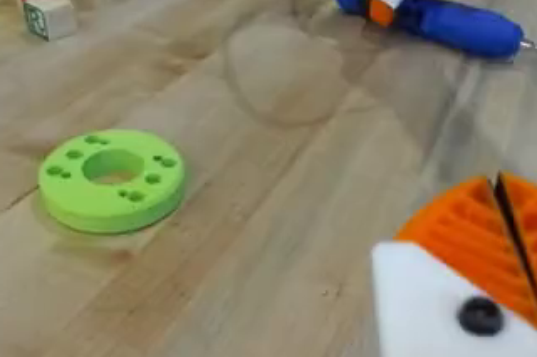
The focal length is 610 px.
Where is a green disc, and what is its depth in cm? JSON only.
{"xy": [111, 173], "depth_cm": 41.2}
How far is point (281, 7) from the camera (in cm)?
67.5
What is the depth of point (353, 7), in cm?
66.9
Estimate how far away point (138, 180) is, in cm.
38.7
